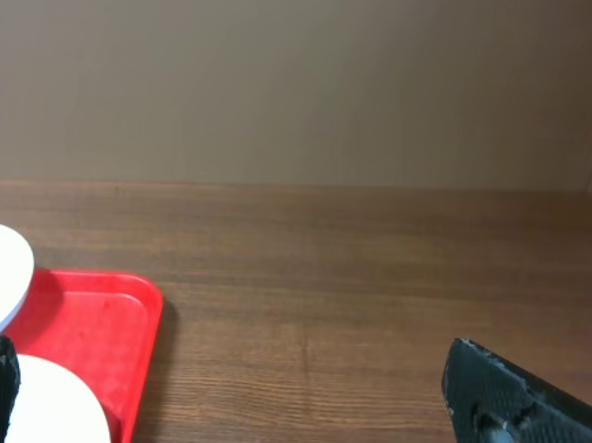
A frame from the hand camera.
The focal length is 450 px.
Operator: Which side of the red tray located at column 85, row 326 would you tap to send it away from the middle of the picture, left or right?
Robot: Right
Operator: If we cropped this photo down to only its left half, would the part of the red tray located at column 85, row 326 still be in it?
Robot: Yes
